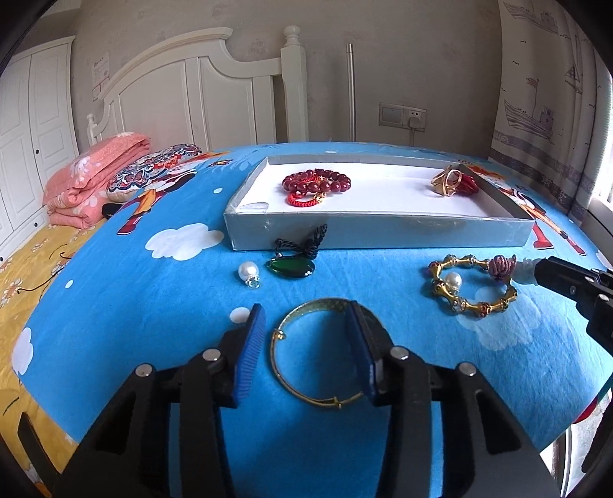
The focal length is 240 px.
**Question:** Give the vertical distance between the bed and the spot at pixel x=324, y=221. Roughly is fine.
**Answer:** Its height is 3 cm.

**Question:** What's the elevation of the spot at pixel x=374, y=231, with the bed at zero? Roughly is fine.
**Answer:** It's 2 cm up.

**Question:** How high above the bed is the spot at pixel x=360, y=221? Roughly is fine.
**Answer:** Its height is 3 cm.

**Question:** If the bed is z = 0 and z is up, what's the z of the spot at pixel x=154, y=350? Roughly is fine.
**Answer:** Its height is 0 cm.

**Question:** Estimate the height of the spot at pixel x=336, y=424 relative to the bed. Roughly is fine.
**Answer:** Its height is 0 cm.

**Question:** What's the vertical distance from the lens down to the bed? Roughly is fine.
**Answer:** The camera is at 11 cm.

